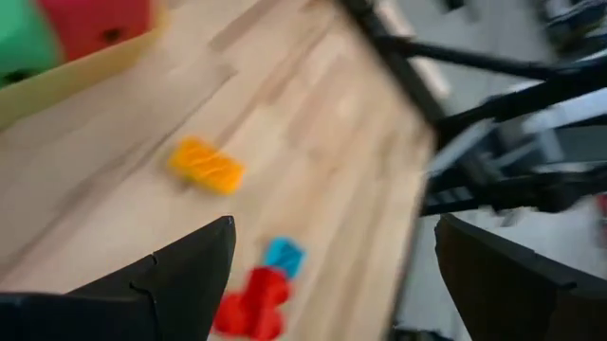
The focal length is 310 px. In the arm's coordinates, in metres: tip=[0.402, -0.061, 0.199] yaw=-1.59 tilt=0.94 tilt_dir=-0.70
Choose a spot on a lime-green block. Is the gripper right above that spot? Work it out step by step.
Lime-green block: at (30, 48)
Where the gripper would land: (159, 257)
Offset right in the picture ~ -0.107 m
Offset up in the picture ~ 0.106 m
Picture right, in the arm's axes = (cos(yaw), sin(yaw)) = (cos(-1.59), sin(-1.59)) = (-0.019, -1.000)
Picture up, in the arm's axes = (-sin(yaw), cos(yaw)) = (1.000, -0.019)
Move = offset right * picture right + offset up * picture up = -0.107 * (-0.019, -1.000) + 0.106 * (1.000, -0.019) = (0.108, 0.105) m
New position = tip + move = (0.402, -0.061) + (0.108, 0.105) = (0.510, 0.044) m
Distance to move = sqrt(0.108**2 + 0.105**2) = 0.151 m
Lined up (within 0.02 m)? 0.151 >= 0.02, so no
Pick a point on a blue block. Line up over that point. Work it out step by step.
Blue block: at (285, 255)
Where the gripper would land: (159, 257)
Offset right in the picture ~ 0.115 m
Offset up in the picture ~ 0.005 m
Picture right, in the arm's axes = (cos(yaw), sin(yaw)) = (cos(-1.59), sin(-1.59)) = (-0.019, -1.000)
Picture up, in the arm's axes = (-sin(yaw), cos(yaw)) = (1.000, -0.019)
Move = offset right * picture right + offset up * picture up = 0.115 * (-0.019, -1.000) + 0.005 * (1.000, -0.019) = (0.003, -0.115) m
New position = tip + move = (0.402, -0.061) + (0.003, -0.115) = (0.405, -0.176) m
Distance to move = sqrt(0.003**2 + (-0.115)**2) = 0.115 m
Lined up before the move (within 0.02 m)? 0.115 >= 0.02, so no
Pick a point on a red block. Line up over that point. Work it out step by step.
Red block: at (93, 24)
Where the gripper would land: (159, 257)
Offset right in the picture ~ -0.084 m
Offset up in the picture ~ 0.141 m
Picture right, in the arm's axes = (cos(yaw), sin(yaw)) = (cos(-1.59), sin(-1.59)) = (-0.019, -1.000)
Picture up, in the arm's axes = (-sin(yaw), cos(yaw)) = (1.000, -0.019)
Move = offset right * picture right + offset up * picture up = -0.084 * (-0.019, -1.000) + 0.141 * (1.000, -0.019) = (0.143, 0.081) m
New position = tip + move = (0.402, -0.061) + (0.143, 0.081) = (0.545, 0.020) m
Distance to move = sqrt(0.143**2 + 0.081**2) = 0.164 m
Lined up before the move (within 0.02 m)? 0.164 >= 0.02, so no
